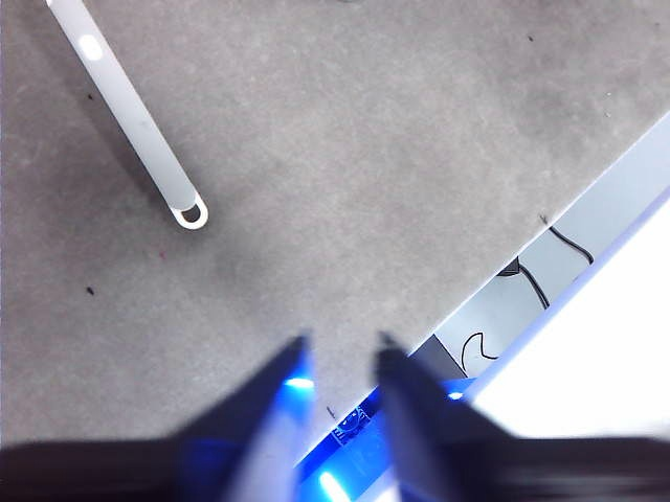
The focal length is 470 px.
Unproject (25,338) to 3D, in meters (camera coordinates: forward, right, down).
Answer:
(0.259, -0.172, 0.047)

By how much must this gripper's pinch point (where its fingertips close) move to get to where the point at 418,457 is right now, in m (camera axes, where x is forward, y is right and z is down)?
(-0.034, 0.013, 0.009)

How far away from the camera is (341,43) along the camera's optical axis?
35.9cm

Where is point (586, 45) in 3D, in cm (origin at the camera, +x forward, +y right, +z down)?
(43.1, 22.0, -18.6)

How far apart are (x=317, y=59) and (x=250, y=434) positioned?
0.320 meters

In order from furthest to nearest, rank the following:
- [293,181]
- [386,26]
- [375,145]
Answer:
[386,26] > [375,145] > [293,181]

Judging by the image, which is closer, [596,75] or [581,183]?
[581,183]

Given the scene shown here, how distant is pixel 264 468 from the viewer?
3.39 inches

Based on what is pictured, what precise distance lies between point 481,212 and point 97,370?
0.901 feet

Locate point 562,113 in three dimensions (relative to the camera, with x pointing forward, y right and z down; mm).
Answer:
(404, 186, -117)

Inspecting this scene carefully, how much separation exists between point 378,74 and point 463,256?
0.152 m

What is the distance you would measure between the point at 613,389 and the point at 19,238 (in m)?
0.408

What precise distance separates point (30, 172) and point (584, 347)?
15.26 inches

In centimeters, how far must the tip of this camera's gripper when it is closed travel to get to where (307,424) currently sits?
18.4

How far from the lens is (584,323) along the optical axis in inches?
14.10

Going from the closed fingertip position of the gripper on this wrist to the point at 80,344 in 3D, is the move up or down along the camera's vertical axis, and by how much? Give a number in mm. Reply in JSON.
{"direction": "down", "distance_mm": 22}

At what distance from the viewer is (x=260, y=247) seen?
1.006 ft

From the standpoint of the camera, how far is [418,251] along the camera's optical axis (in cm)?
33.6

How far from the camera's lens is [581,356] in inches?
13.83

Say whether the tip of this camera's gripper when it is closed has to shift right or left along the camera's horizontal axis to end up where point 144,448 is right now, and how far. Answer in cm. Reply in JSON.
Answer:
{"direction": "left", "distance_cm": 2.4}

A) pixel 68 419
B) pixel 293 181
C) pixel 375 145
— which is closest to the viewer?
pixel 68 419

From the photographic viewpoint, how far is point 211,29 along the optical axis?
332 millimetres

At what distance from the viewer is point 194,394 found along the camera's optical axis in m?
0.276

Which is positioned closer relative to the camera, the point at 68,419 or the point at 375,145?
the point at 68,419

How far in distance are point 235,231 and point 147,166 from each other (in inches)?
2.54

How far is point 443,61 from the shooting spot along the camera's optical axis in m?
0.382

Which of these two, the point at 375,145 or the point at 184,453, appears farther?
the point at 375,145
